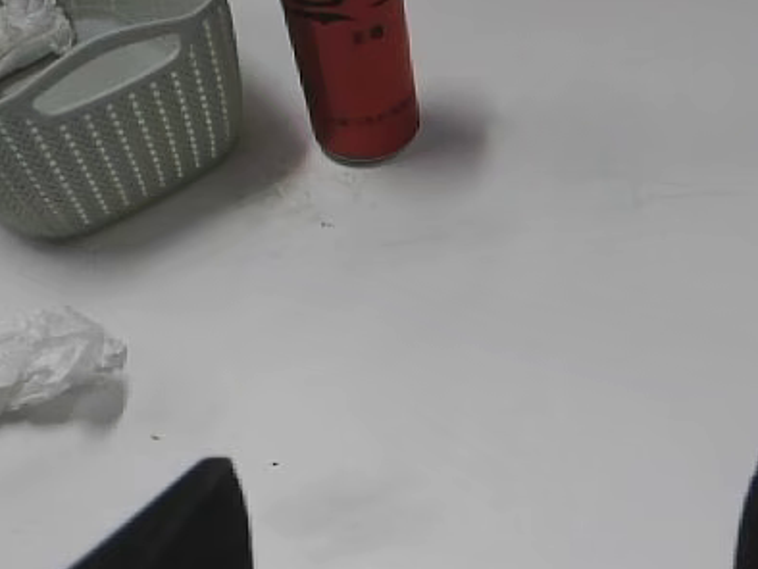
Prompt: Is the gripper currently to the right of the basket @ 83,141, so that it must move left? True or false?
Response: true

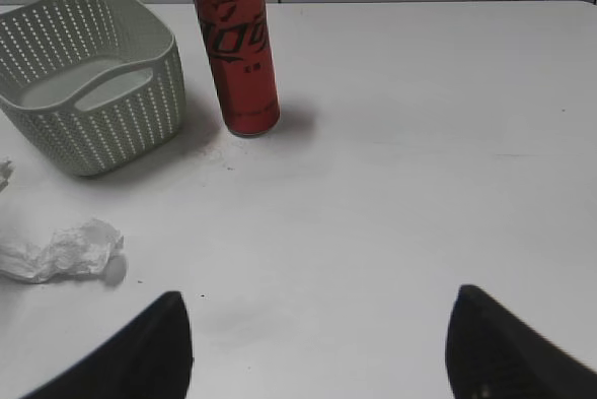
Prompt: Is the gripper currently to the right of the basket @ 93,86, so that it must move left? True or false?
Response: true

